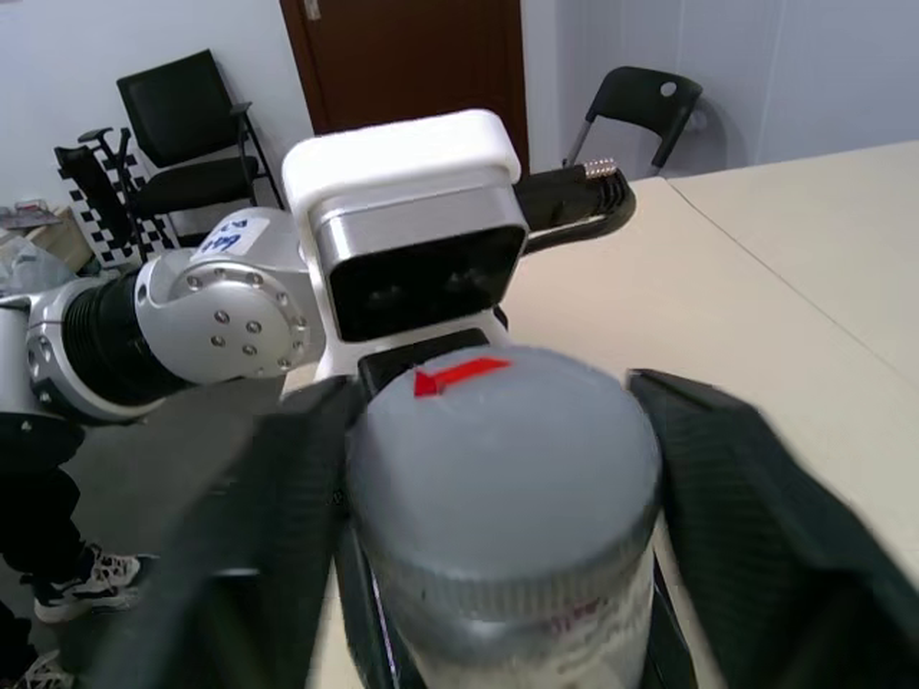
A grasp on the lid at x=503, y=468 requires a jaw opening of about 44 mm.
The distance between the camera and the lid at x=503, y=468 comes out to 77 mm.
